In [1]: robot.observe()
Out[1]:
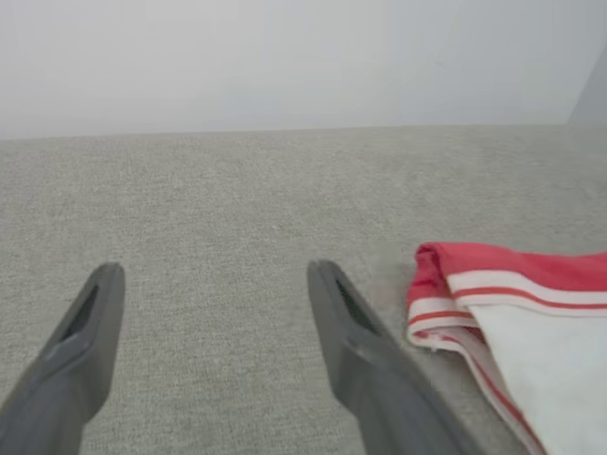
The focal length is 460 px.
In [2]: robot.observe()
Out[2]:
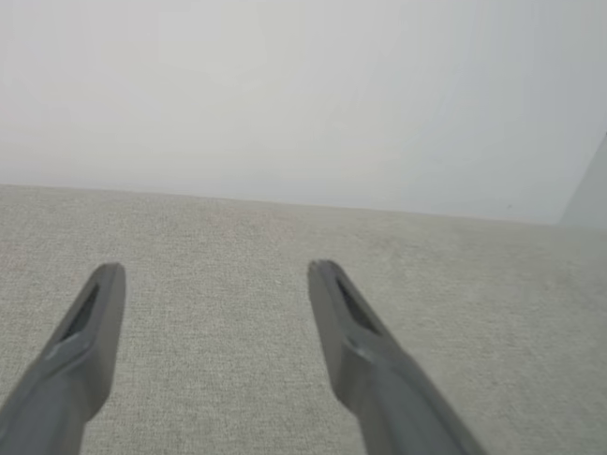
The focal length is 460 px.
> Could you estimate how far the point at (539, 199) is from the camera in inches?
Approximately 32.1 in
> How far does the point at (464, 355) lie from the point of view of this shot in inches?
Approximately 12.8 in
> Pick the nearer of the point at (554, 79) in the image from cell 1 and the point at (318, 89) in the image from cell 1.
The point at (318, 89) in the image from cell 1
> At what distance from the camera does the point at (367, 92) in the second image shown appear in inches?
Approximately 25.1 in
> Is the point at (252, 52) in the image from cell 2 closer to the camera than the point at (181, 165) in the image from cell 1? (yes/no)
No
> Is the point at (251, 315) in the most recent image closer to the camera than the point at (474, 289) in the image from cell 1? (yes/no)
No
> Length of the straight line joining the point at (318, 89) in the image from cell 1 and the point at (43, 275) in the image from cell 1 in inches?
Approximately 17.5 in
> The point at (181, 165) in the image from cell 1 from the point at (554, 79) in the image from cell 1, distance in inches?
Approximately 23.8 in
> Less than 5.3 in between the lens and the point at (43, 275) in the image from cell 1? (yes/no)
No
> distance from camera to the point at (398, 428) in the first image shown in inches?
Approximately 2.8 in
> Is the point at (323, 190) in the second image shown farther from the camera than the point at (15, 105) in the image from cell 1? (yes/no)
Yes
